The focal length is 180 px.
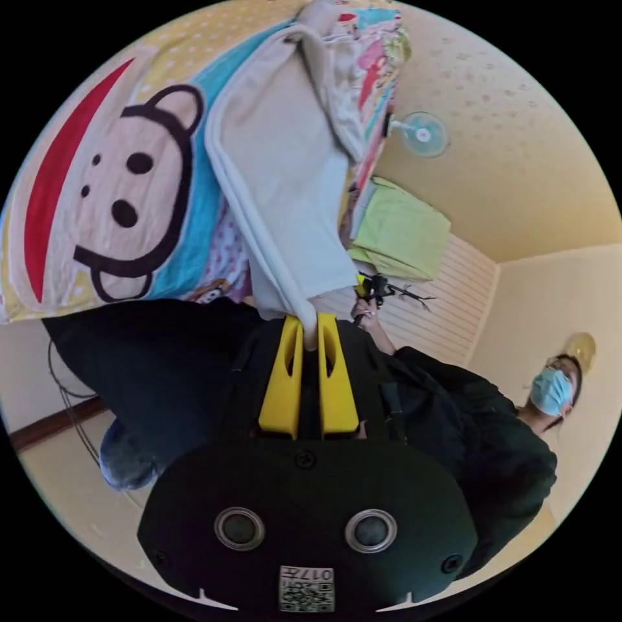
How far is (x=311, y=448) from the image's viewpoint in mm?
49

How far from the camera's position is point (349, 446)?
0.050 m

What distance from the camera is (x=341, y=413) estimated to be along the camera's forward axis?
6.6cm
